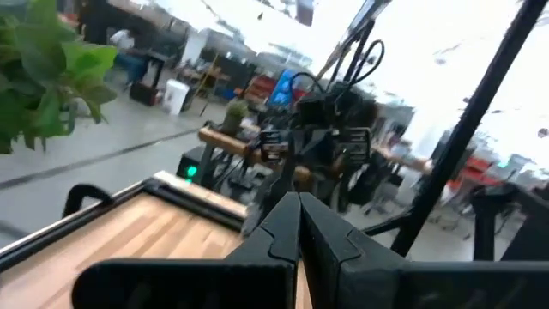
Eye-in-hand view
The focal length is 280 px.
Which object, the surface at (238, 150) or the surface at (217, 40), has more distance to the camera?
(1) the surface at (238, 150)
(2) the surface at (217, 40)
2
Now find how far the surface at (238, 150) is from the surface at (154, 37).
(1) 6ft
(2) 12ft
2
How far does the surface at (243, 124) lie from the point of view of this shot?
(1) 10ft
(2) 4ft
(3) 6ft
3
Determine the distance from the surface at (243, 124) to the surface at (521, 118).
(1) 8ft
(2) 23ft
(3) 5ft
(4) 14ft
4
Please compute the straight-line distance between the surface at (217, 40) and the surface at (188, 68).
2ft
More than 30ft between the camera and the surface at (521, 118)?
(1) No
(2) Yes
1
